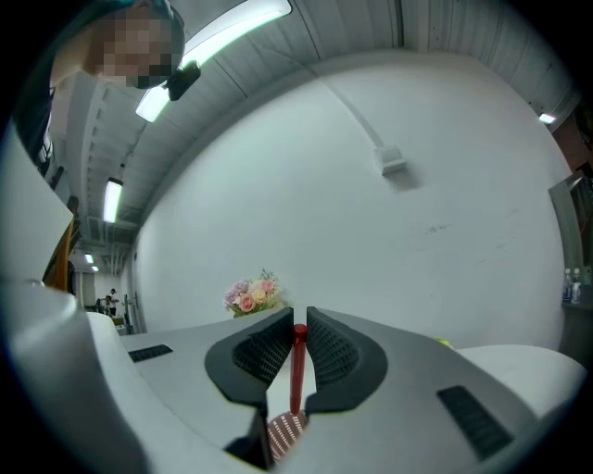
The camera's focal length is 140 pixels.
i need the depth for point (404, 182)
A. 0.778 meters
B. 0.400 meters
B
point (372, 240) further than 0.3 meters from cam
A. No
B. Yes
B
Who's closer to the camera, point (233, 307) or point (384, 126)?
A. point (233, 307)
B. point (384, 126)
A
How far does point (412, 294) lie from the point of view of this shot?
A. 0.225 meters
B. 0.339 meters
B
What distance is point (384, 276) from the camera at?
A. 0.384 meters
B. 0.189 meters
A
